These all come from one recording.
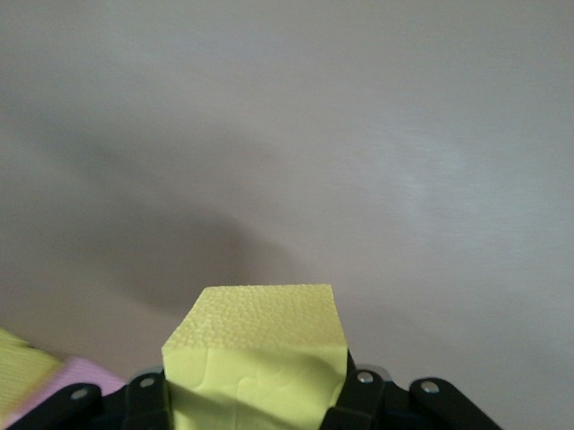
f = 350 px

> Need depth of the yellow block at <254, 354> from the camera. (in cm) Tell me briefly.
Estimated at 10.5 cm.
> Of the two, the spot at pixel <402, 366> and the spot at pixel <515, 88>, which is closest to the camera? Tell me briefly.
The spot at pixel <515, 88>.
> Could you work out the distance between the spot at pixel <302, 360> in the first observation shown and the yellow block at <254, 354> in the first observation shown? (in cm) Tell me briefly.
Best guess: 1.5 cm.
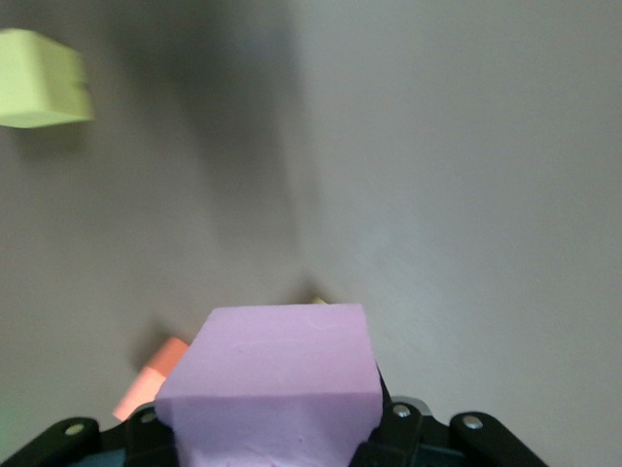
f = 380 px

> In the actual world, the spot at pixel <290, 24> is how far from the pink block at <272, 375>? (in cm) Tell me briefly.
Close to 31.4 cm.
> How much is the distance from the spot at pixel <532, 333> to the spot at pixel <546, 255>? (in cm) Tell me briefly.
About 8.0 cm.
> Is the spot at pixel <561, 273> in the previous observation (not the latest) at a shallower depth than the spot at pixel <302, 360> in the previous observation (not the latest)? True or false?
False.
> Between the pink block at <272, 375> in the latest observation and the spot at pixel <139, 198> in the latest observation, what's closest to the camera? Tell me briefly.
The pink block at <272, 375> in the latest observation is closer to the camera.
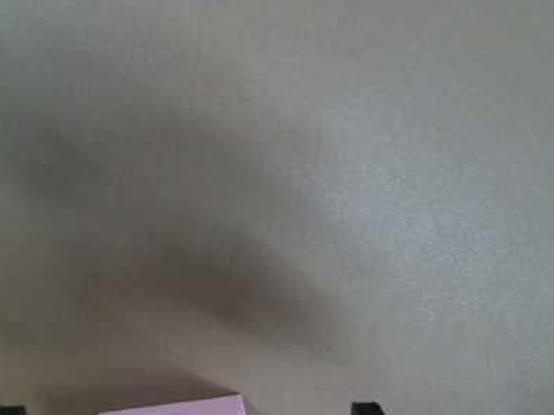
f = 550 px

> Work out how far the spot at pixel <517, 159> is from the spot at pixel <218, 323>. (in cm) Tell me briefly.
Somewhere around 13.1 cm.
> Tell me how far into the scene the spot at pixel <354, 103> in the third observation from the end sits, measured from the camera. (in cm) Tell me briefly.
I'd estimate 22.8 cm.
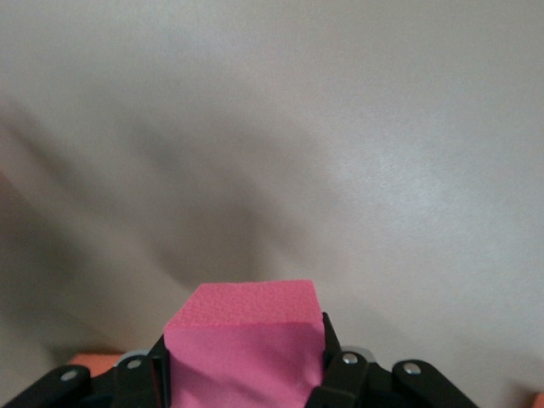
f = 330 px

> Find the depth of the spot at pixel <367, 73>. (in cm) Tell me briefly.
It's about 23.0 cm away.
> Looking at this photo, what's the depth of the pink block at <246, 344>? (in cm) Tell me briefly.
Maybe 12.1 cm.
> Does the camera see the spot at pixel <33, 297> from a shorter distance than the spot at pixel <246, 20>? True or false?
False.
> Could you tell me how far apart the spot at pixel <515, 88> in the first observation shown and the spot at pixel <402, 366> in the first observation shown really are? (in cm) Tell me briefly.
I get 21.0 cm.
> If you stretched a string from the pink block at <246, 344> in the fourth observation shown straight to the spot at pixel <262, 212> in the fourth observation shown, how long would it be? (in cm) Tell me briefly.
Around 14.0 cm, point to point.
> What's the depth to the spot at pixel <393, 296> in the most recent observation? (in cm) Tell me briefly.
Somewhere near 25.4 cm.
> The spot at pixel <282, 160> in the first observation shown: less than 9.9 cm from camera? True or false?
False.
